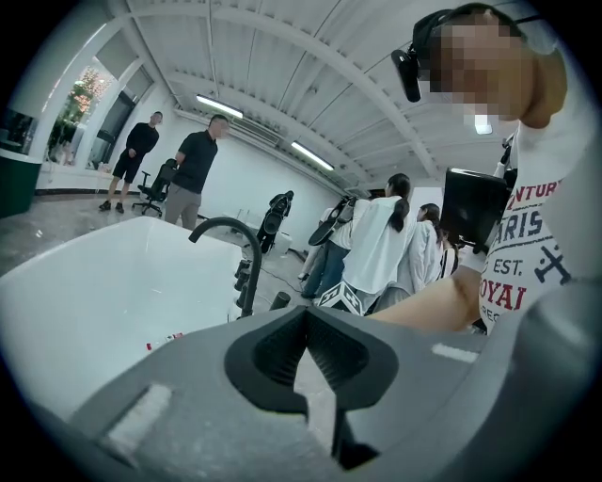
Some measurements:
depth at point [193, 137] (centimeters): 100.5
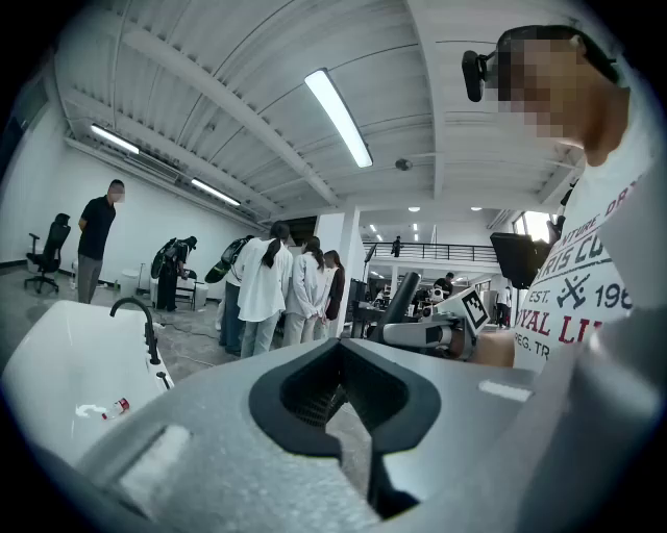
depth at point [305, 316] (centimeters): 138.3
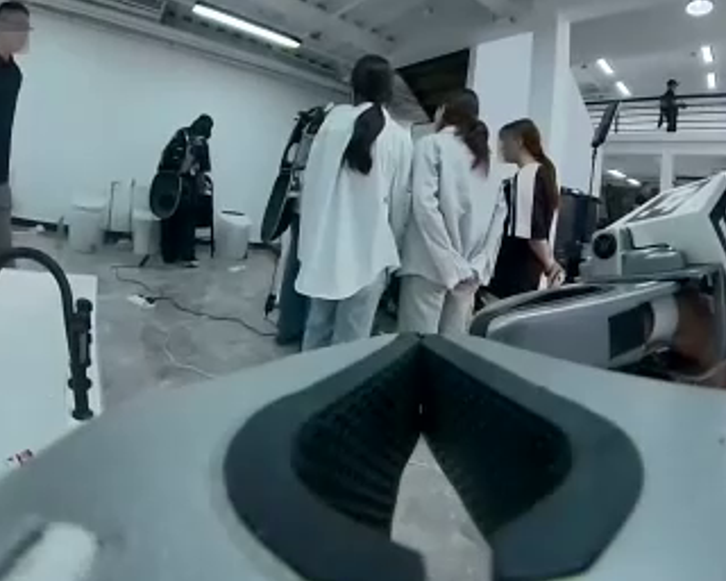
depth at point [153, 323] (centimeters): 217.5
